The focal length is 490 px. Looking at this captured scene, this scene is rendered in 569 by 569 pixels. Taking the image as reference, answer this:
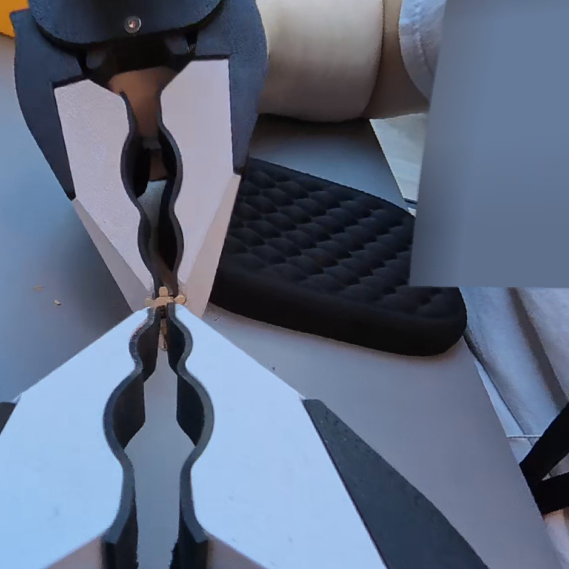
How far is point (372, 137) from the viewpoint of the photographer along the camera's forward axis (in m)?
0.478

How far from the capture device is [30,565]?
55mm

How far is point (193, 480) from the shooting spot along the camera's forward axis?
0.074 m

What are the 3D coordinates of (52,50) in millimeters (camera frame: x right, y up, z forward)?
(-86, 84, 175)

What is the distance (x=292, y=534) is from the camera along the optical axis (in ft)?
0.223

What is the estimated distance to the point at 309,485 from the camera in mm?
77

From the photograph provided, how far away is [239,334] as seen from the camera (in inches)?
9.48

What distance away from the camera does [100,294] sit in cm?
21.8

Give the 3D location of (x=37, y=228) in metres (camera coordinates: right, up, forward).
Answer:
(-0.124, 0.028, 0.228)

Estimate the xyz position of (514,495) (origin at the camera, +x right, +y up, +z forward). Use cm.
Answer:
(10.2, -10.2, 24.9)

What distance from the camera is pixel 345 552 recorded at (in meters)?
0.067

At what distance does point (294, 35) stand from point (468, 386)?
0.256 metres

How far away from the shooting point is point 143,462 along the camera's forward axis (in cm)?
17.1
